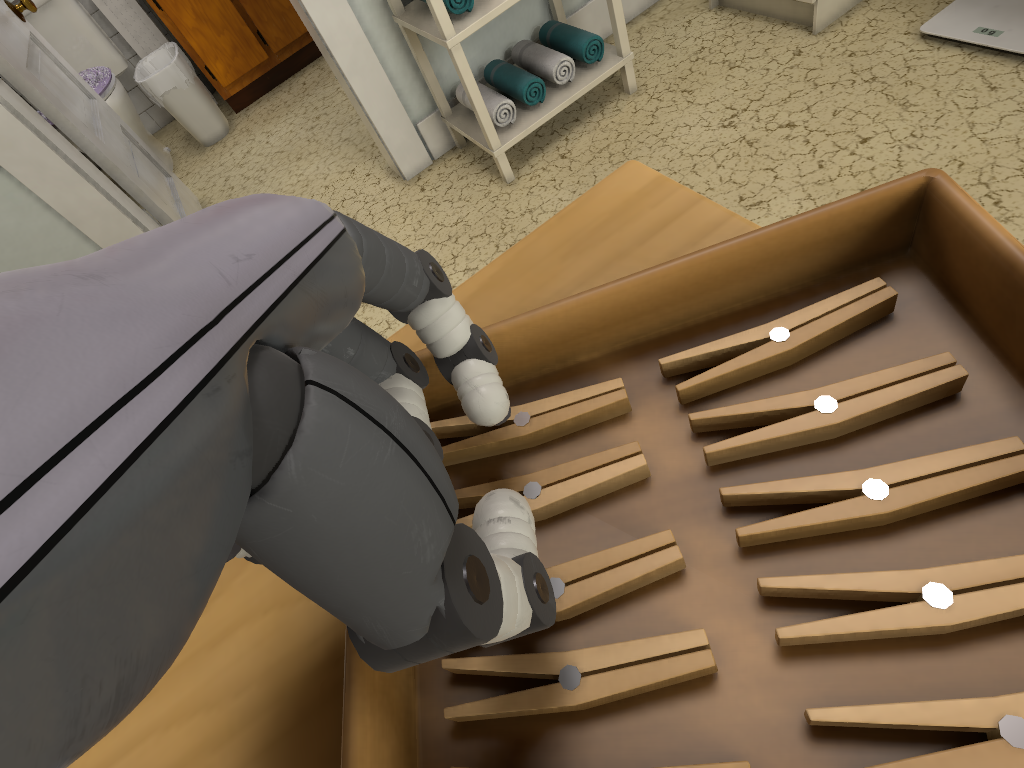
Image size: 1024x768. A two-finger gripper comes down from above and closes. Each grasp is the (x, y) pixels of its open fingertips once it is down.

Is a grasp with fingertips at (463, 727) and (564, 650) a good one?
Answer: No

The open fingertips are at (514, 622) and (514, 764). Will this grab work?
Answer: Yes

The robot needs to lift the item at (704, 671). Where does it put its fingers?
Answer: [[510, 765], [520, 622]]

